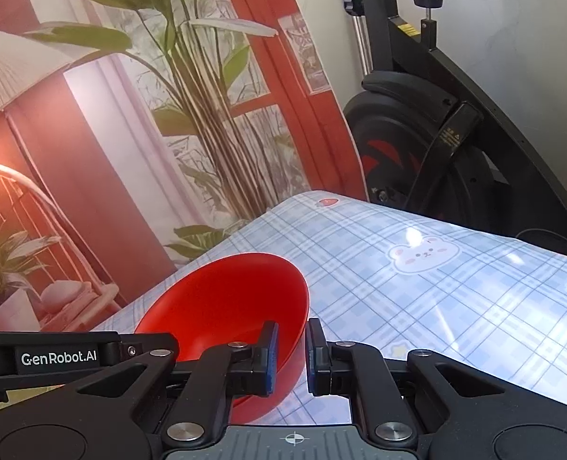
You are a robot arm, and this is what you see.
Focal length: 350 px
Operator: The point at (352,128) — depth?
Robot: About 76.4 cm.
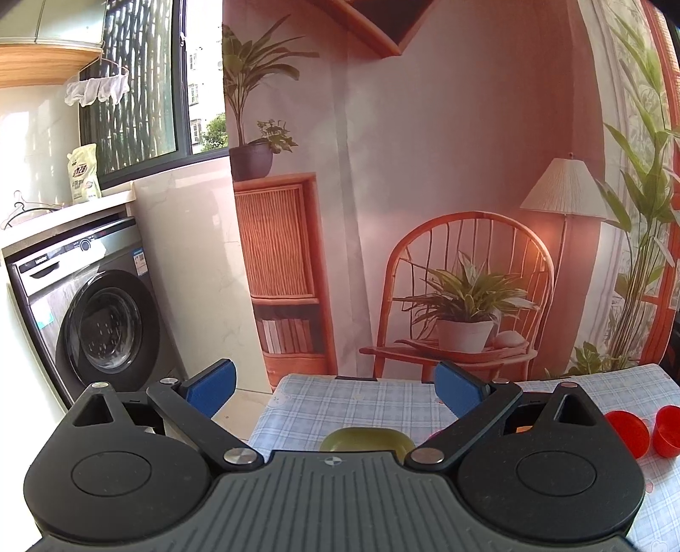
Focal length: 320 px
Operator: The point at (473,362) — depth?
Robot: About 72.2 cm.
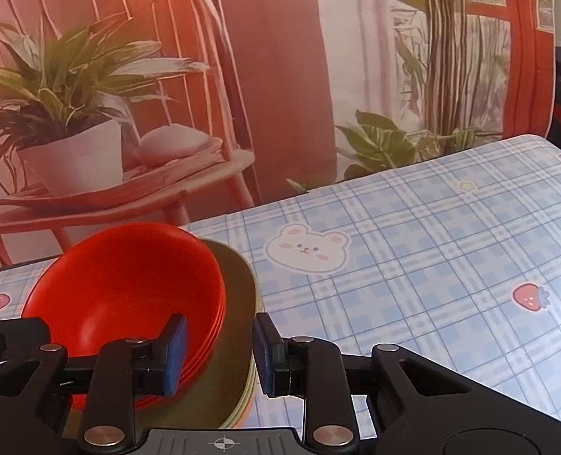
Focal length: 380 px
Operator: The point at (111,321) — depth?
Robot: About 19.5 cm.
